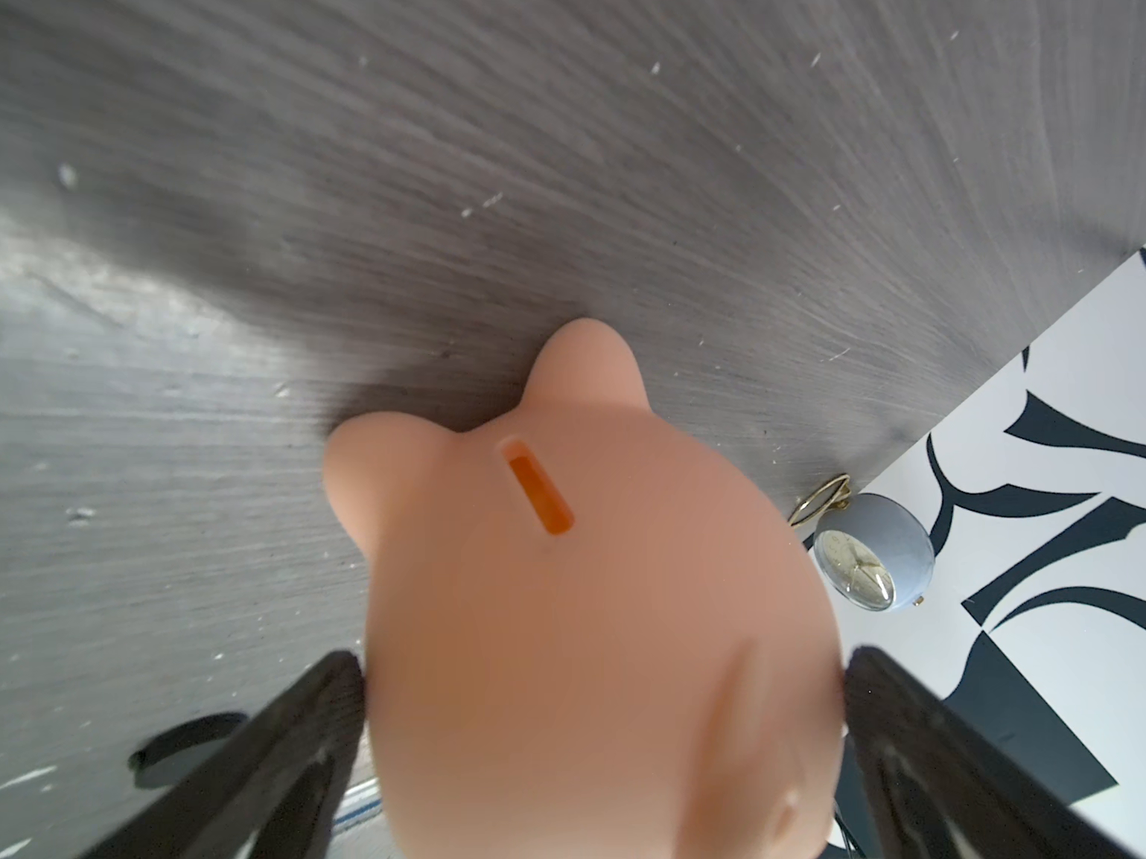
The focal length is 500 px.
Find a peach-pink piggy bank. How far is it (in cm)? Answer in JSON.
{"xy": [607, 668], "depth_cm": 7.4}
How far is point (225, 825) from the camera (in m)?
0.06
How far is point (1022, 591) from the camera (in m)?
0.50
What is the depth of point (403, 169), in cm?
8.7
